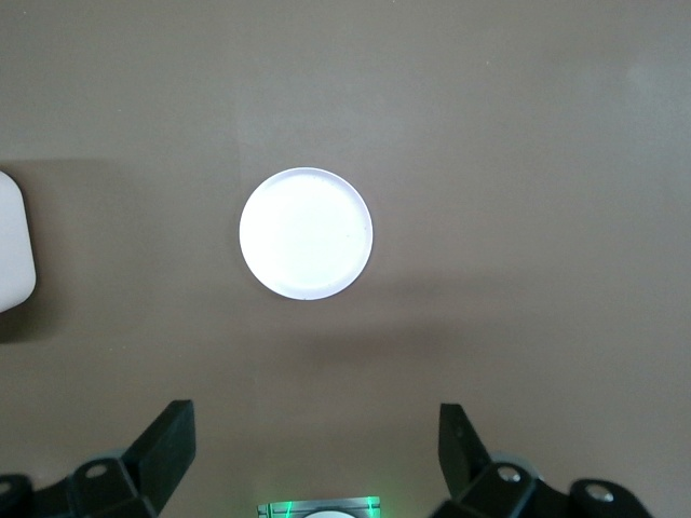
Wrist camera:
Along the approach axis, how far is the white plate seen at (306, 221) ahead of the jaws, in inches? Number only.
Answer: 17.4
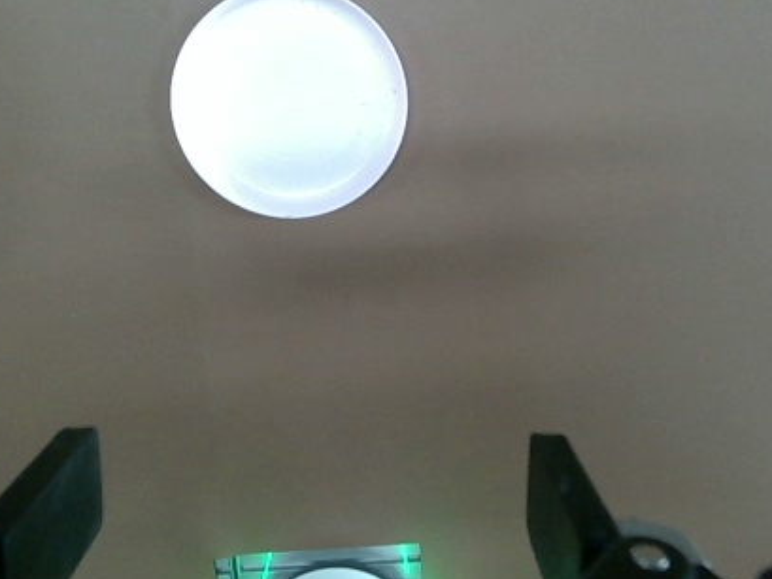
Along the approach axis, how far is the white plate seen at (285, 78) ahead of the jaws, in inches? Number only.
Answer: 17.1
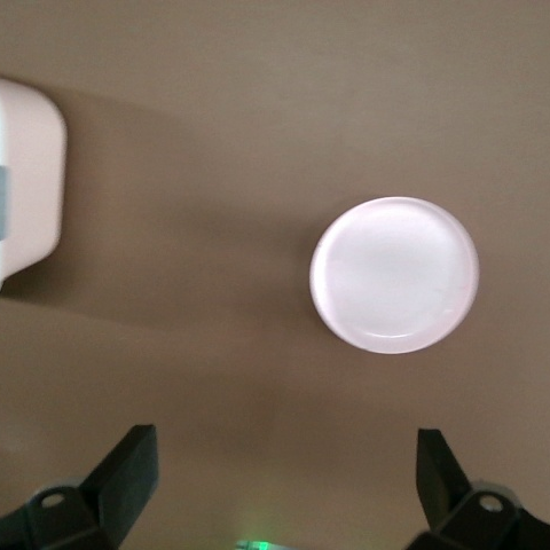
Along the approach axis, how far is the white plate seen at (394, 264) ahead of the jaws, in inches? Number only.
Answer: 14.1
